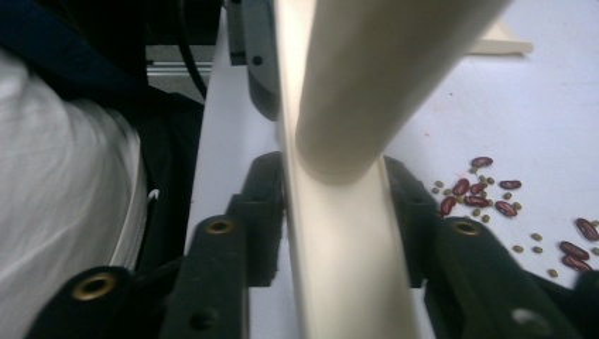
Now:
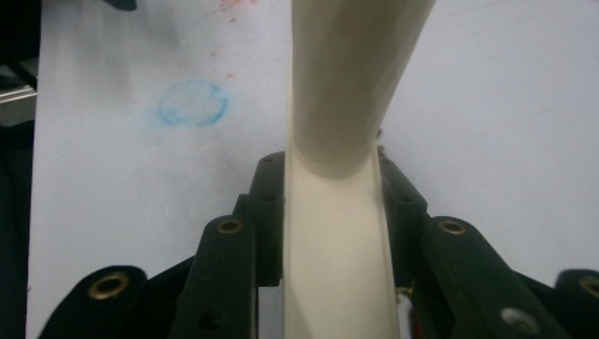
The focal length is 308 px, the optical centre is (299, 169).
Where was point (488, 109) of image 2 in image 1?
[595, 171]
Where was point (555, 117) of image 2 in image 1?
out of view
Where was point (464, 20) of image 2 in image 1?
[580, 90]
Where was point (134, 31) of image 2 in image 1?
hidden
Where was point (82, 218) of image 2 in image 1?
[234, 164]
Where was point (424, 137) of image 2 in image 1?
[527, 179]
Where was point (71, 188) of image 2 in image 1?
[228, 140]
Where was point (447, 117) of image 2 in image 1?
[551, 168]
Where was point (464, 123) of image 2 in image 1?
[568, 177]
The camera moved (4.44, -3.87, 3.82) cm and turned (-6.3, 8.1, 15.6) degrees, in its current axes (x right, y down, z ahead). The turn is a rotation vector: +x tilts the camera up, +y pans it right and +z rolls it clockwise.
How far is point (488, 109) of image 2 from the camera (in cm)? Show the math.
Same point in image 1: (595, 171)
Lens distortion: small
Corrected for the turn = (595, 171) rotated by (6.3, -8.1, -15.6) degrees = (512, 72)
Disparity in y = 72 - 109 = -37 px
Pixels from centre = 72 - 169 = -97 px
Depth = (focal length × move down - pixels from centre × move ahead) / disparity = (308 × (-3.87) - (-97) × 3.82) / (-37) = (-1191.96 - (-370.54)) / (-37) = -821.42 / (-37) = 22.2 cm
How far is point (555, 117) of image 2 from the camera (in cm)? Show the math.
Same point in image 1: out of view, so can't triangulate
Depth by eye ≈ 22.2 cm
